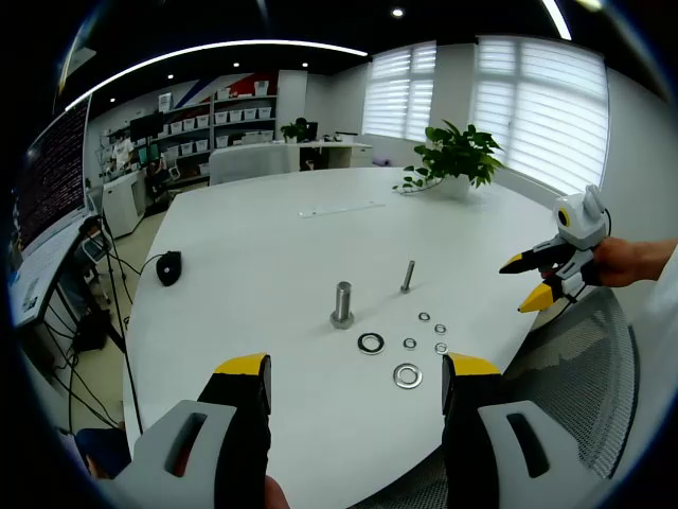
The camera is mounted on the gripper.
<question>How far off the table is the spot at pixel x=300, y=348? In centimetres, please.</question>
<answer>0.0 cm</answer>
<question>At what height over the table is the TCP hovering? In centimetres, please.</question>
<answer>13.9 cm</answer>
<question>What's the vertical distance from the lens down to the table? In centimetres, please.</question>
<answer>25.1 cm</answer>
